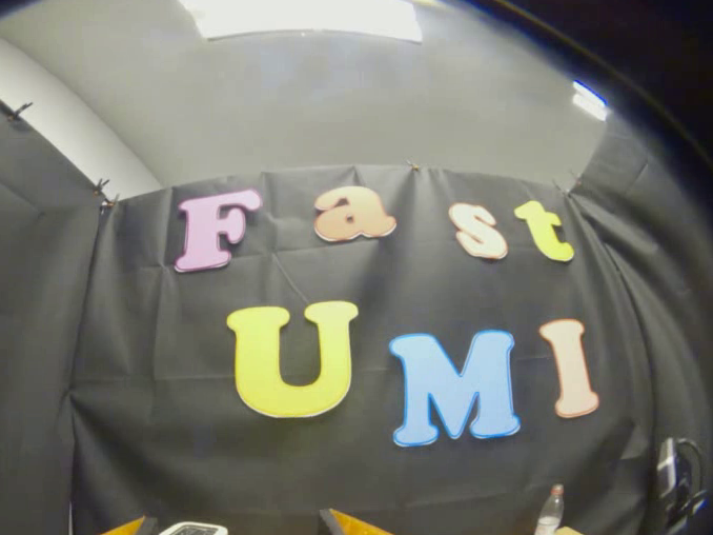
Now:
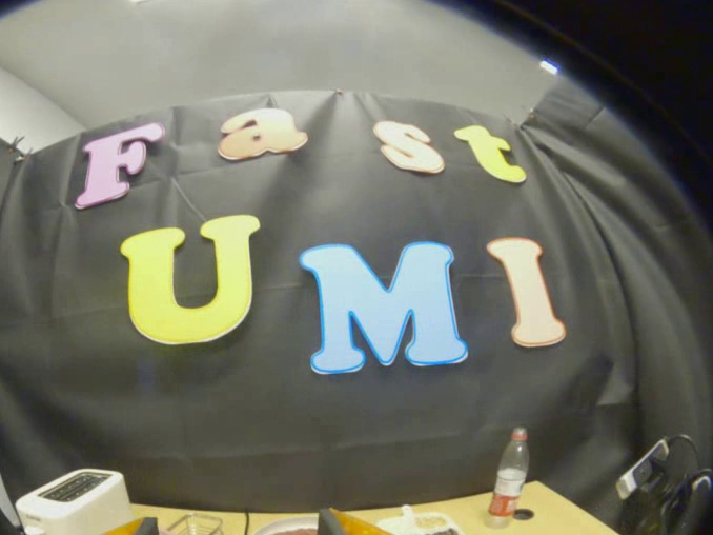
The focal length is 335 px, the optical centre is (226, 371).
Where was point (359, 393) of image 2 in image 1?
[431, 461]
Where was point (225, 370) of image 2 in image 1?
[319, 440]
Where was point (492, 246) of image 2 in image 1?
[544, 329]
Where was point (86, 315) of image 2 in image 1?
[191, 379]
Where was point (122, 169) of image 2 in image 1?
[222, 236]
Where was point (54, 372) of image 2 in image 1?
[152, 429]
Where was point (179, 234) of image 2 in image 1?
[284, 314]
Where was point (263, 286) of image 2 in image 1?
[358, 369]
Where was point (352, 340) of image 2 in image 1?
[429, 418]
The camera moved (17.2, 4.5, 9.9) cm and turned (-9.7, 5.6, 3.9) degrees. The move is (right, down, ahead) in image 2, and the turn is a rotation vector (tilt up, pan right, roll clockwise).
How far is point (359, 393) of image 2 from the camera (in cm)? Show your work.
Same point in image 1: (431, 461)
Lens distortion: too large to triangulate
Estimated depth ≈ 68.7 cm
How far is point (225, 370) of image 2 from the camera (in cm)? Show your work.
Same point in image 1: (319, 440)
Lens distortion: too large to triangulate
Estimated depth ≈ 74.1 cm
